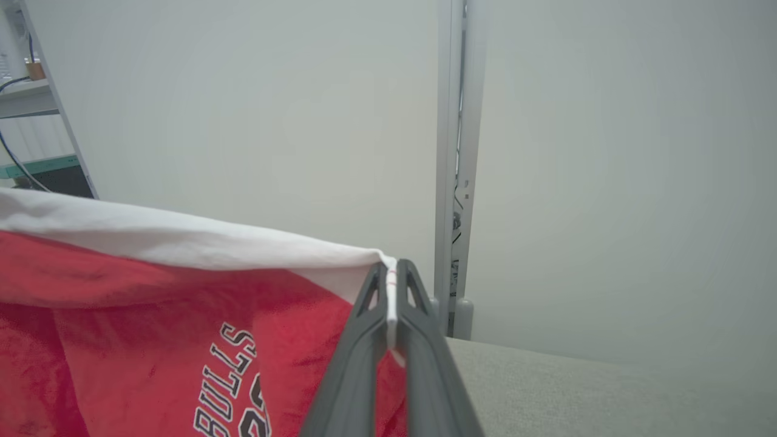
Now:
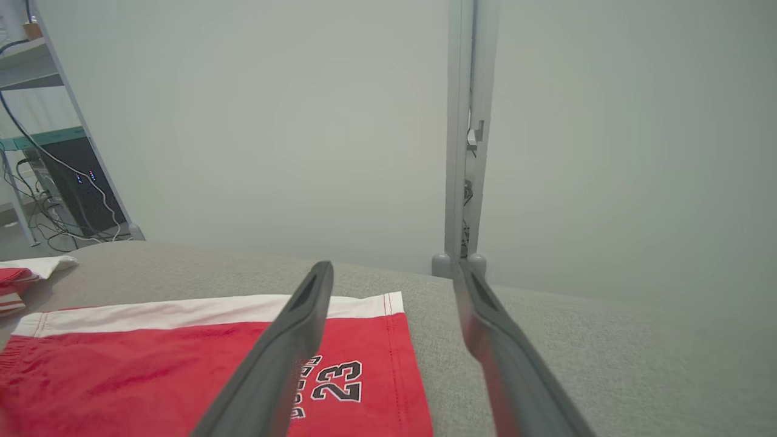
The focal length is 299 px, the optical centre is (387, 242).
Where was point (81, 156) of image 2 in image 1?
[72, 183]
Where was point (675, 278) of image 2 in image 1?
[650, 323]
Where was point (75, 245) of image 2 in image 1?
hidden
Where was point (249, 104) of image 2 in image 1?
[247, 151]
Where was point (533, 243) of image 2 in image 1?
[517, 287]
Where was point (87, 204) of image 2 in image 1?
hidden
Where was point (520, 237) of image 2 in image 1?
[505, 282]
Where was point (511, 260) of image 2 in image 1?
[496, 303]
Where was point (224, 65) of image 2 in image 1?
[223, 115]
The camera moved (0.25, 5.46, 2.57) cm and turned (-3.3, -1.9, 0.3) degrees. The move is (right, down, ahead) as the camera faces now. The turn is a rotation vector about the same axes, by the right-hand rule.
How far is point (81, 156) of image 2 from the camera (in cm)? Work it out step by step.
In image 1: (72, 183)
Lens distortion: too large to triangulate
Estimated depth ~ 132.1 cm
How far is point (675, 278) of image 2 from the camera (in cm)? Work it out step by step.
In image 1: (650, 323)
Lens distortion: too large to triangulate
Estimated depth ~ 51.3 cm
